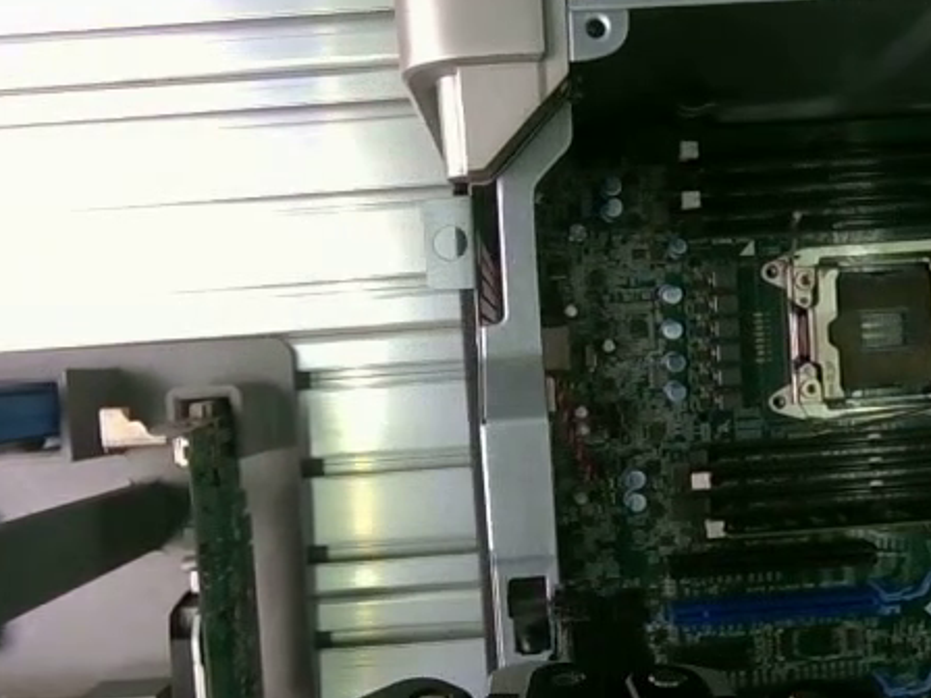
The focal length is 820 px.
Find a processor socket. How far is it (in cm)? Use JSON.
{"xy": [880, 314], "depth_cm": 35.1}
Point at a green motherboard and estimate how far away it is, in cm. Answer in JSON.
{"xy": [875, 381], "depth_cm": 35.1}
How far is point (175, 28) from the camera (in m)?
0.364
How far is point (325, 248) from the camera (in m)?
0.367
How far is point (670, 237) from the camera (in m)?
0.350
